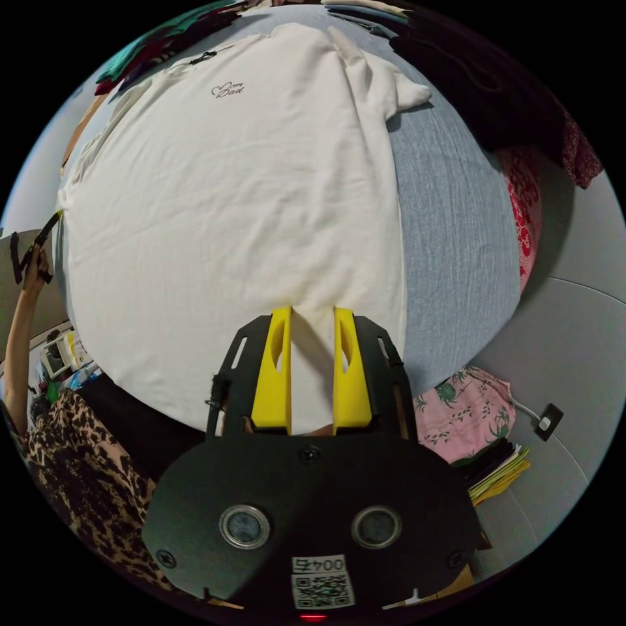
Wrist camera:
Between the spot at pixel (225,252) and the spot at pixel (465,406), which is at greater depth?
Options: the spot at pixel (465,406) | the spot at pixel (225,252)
the spot at pixel (465,406)
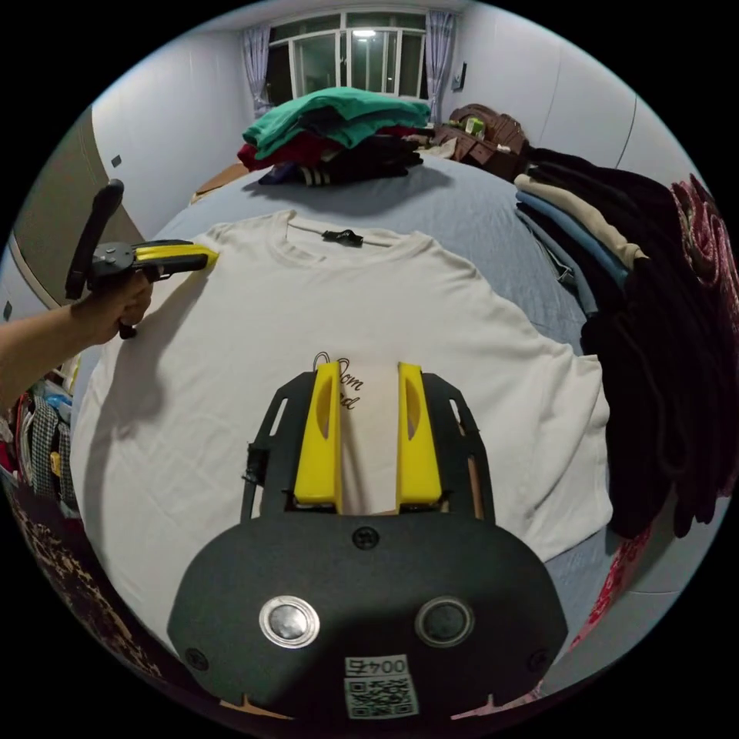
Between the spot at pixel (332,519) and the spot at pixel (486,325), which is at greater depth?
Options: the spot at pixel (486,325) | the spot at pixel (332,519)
the spot at pixel (486,325)
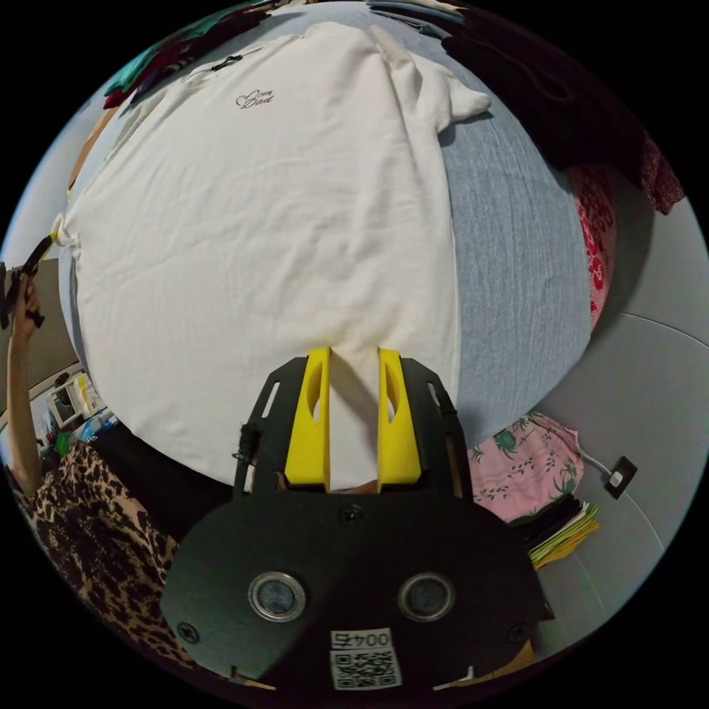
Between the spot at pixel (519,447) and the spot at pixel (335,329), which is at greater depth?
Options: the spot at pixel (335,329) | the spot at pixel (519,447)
the spot at pixel (519,447)
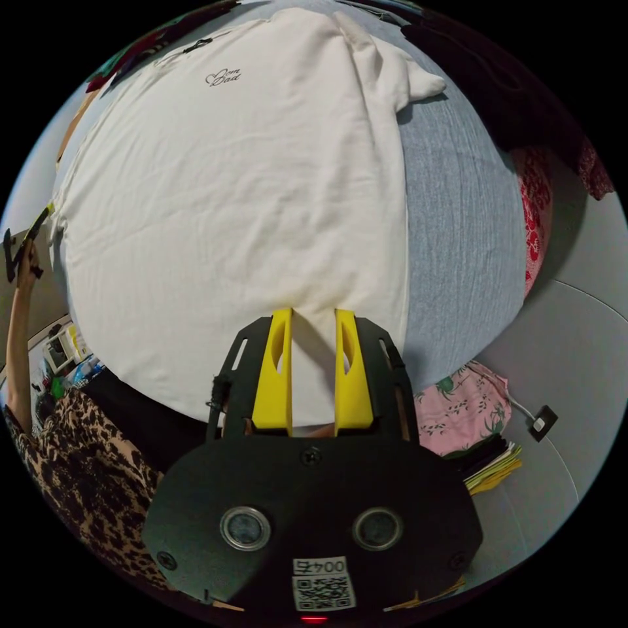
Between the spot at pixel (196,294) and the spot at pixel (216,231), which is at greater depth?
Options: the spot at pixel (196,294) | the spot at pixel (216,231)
the spot at pixel (196,294)
